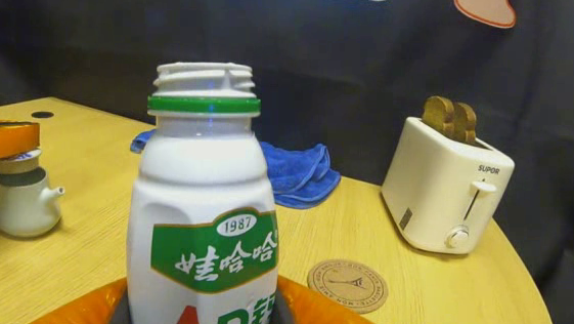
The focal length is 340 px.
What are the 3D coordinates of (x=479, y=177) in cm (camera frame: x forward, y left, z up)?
(36.8, -25.0, -2.6)

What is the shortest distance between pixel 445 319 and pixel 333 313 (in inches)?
11.25

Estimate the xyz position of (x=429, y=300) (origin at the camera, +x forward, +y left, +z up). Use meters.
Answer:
(0.325, -0.176, -0.178)

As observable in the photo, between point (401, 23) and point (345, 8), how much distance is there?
4.17 inches

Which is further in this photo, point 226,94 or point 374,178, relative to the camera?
point 374,178

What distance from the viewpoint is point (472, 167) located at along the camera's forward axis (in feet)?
1.198

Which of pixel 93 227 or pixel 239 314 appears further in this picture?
pixel 93 227

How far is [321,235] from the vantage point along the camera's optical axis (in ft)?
1.382

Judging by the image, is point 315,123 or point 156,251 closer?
point 156,251

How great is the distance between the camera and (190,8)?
54.7cm

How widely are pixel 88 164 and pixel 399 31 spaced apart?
0.583 metres

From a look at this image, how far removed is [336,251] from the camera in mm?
390

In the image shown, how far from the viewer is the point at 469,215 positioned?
1.268ft

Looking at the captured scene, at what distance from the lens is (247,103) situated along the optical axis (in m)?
0.093

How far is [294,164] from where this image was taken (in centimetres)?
53.4

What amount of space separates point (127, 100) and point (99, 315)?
661 millimetres

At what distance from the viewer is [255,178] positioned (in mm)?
97

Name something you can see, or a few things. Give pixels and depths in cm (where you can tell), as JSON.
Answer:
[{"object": "light wooden table", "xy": [2, 287], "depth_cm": 18.0}, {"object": "white ceramic teapot", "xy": [20, 203], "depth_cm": 23.0}, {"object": "green neck ring", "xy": [204, 107]}, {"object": "round brown coaster", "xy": [347, 285], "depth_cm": 33.2}]
